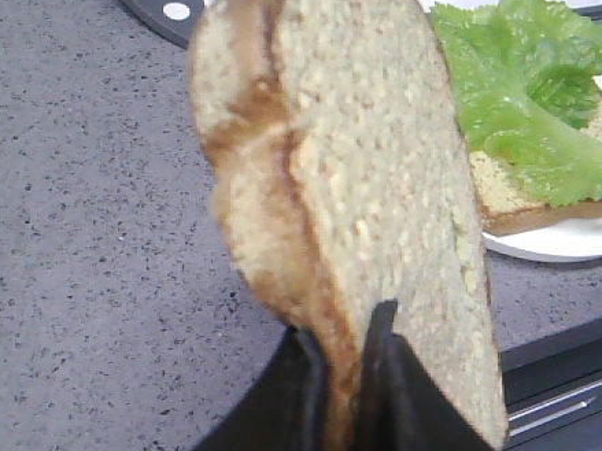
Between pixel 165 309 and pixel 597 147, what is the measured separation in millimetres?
224

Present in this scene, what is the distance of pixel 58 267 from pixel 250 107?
226 mm

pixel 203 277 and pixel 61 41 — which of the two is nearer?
pixel 203 277

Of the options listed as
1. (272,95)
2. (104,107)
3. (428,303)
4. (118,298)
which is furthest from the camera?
(104,107)

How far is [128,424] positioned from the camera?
0.272 meters

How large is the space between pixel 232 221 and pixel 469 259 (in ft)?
0.250

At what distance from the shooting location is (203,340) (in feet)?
0.966

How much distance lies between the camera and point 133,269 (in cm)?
31.1

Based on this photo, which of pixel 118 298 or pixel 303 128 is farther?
pixel 118 298

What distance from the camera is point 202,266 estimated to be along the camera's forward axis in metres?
0.315

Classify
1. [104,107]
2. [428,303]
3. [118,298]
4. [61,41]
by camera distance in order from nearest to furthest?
1. [428,303]
2. [118,298]
3. [104,107]
4. [61,41]

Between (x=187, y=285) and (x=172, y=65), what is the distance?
0.471 ft

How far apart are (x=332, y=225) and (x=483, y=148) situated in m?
0.243

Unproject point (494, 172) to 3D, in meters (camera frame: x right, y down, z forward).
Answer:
(0.096, -0.027, 0.330)

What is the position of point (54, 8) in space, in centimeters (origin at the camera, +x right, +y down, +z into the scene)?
(-14.2, -12.6, 40.5)

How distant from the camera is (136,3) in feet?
1.318

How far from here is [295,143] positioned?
109mm

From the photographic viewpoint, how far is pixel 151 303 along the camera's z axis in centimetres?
30.3

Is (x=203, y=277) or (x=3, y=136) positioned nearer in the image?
(x=203, y=277)

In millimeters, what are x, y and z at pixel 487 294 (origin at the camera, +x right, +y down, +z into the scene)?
(49, 18, 174)

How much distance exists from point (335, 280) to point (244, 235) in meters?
0.017

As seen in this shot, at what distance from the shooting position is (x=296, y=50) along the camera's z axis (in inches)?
4.44

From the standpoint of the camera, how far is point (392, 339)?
0.363 feet
